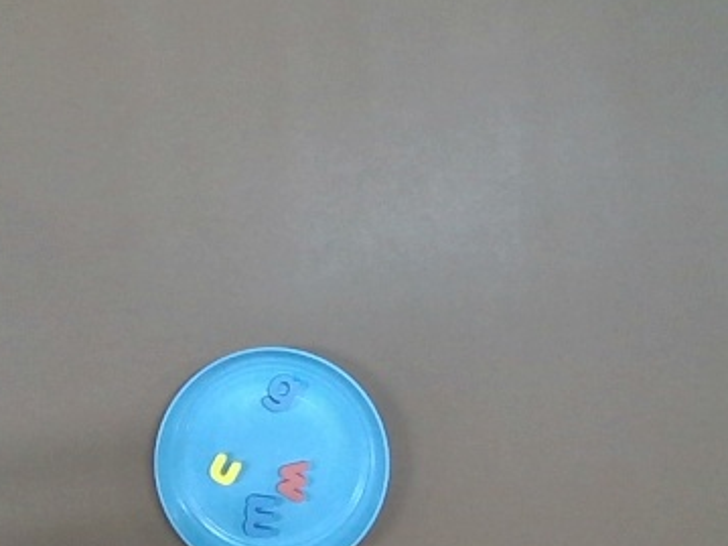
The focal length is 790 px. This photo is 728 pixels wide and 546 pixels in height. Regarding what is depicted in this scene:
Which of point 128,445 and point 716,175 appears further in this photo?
point 716,175

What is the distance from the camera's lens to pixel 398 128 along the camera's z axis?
0.689m

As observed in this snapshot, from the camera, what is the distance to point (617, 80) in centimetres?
70.4

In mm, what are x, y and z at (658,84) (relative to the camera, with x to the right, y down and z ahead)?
(250, -160, 706)

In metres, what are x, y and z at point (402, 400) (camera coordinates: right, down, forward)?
(0.032, 0.111, 0.681)

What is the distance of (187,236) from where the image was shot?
67.3 cm

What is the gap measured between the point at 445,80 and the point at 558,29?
106mm

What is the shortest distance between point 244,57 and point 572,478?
46.2 cm

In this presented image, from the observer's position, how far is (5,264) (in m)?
0.661

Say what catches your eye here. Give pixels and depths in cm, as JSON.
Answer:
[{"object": "blue plate", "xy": [337, 415], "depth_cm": 67.1}]

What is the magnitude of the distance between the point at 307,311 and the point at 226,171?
0.139 meters

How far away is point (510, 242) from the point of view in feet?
2.272

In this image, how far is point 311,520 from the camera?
2.184ft

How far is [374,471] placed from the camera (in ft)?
2.170

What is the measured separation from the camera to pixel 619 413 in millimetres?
694

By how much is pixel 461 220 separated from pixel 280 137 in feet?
0.561
